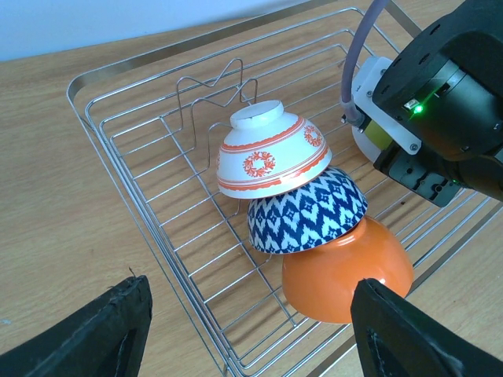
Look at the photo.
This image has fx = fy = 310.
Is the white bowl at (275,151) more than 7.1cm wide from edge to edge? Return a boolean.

True

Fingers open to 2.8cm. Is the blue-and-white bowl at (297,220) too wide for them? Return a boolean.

True

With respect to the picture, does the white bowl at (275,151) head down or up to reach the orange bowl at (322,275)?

Down.

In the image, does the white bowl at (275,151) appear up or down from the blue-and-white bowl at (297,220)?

Up.

